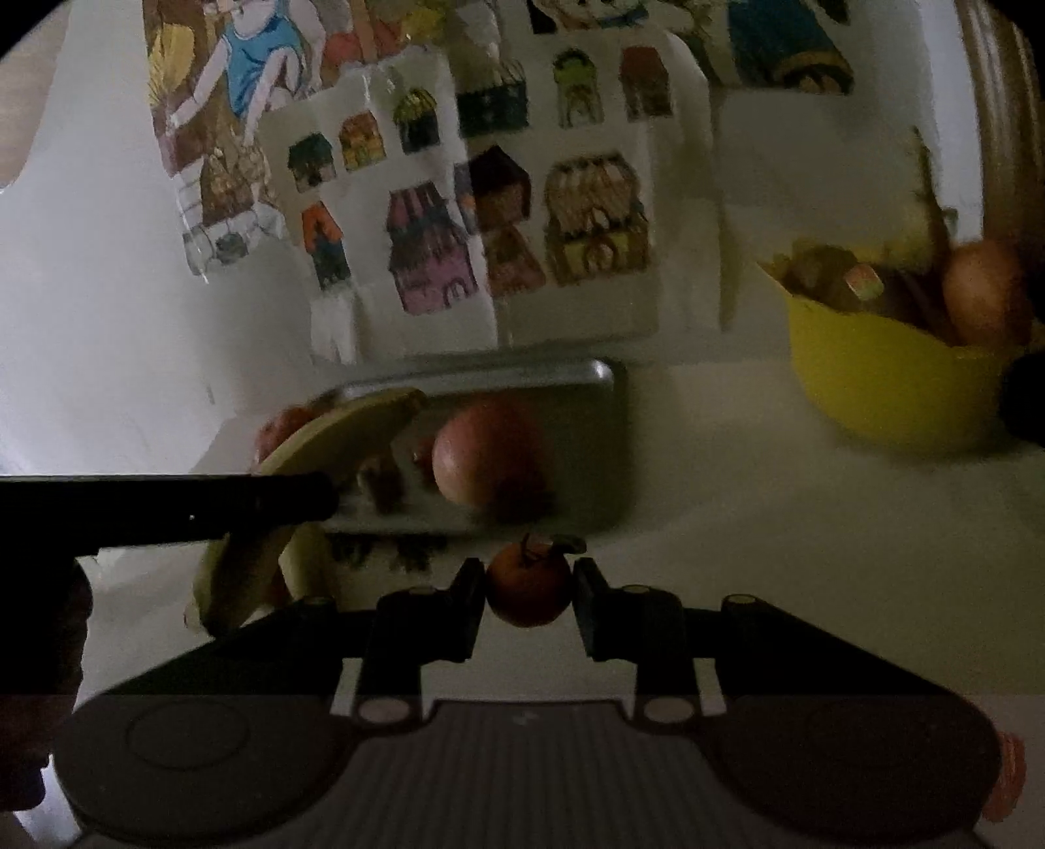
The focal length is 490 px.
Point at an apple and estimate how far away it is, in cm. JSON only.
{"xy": [487, 458], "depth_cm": 25.1}
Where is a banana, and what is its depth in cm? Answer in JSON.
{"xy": [340, 432], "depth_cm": 20.0}
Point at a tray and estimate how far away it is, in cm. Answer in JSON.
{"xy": [588, 379], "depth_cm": 40.1}
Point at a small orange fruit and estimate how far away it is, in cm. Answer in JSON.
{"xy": [530, 585], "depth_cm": 13.3}
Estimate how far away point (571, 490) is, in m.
0.295
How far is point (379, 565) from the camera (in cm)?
27.2
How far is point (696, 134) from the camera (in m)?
0.297
